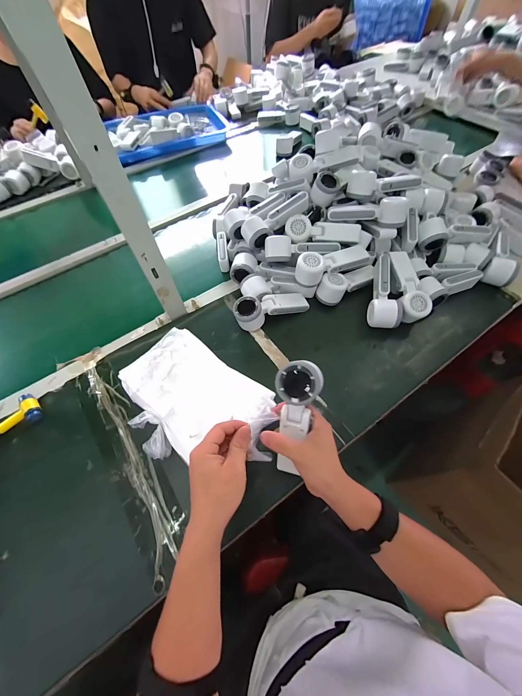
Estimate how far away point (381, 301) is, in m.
0.57
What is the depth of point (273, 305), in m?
0.55
